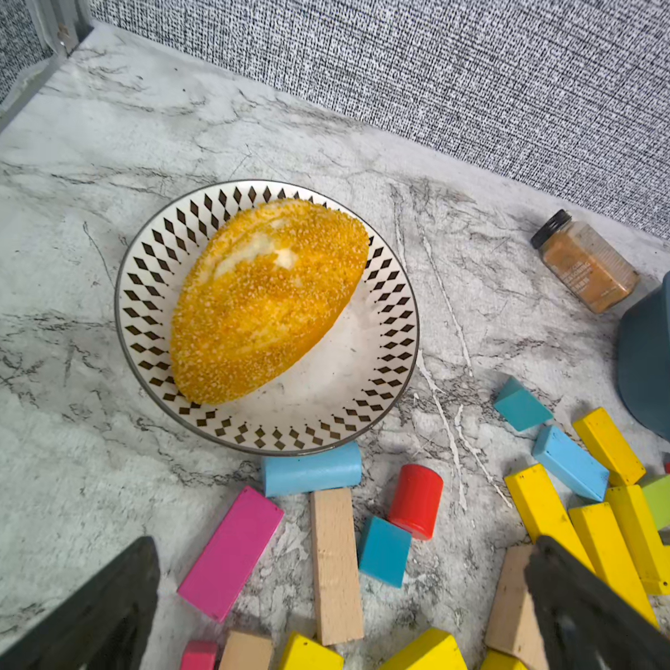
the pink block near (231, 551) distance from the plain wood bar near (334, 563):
59 millimetres
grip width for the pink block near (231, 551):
28 millimetres
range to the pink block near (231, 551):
205 millimetres
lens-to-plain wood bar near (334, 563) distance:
217 millimetres
